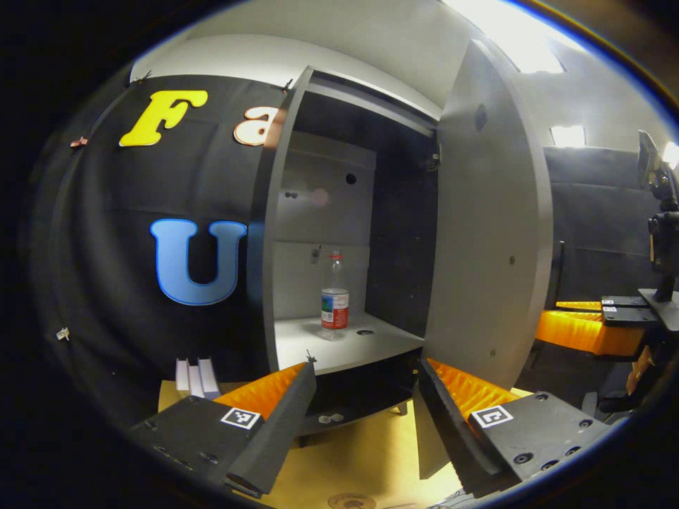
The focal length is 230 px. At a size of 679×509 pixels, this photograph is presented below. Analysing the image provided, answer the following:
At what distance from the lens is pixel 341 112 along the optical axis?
41.3 cm

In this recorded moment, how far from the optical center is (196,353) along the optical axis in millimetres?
607

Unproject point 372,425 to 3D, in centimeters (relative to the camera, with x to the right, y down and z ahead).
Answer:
(8.0, 59.1, 49.7)

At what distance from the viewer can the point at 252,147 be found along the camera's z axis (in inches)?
27.08

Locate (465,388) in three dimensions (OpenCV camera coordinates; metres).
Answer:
(0.066, 0.084, 0.088)

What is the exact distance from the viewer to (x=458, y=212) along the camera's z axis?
41.2 centimetres

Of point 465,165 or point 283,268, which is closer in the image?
point 465,165

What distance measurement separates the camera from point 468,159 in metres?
0.380

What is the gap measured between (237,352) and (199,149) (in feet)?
2.639

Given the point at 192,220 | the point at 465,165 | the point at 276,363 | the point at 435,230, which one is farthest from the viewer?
the point at 192,220

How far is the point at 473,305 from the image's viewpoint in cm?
37.6

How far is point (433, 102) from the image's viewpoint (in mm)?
1150

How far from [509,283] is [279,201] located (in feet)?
1.914

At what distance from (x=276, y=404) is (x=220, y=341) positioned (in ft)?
2.389

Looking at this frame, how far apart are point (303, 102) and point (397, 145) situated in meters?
0.329

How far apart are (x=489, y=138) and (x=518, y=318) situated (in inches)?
15.72

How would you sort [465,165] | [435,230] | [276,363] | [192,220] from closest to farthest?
[276,363]
[465,165]
[435,230]
[192,220]

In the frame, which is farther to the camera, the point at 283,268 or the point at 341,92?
the point at 283,268

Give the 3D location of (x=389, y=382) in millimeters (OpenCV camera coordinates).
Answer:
(140, 439, 571)

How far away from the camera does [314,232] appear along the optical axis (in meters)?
0.647

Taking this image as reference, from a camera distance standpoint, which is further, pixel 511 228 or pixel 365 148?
pixel 365 148

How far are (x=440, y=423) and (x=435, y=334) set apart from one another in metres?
0.434

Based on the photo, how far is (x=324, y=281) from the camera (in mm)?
673
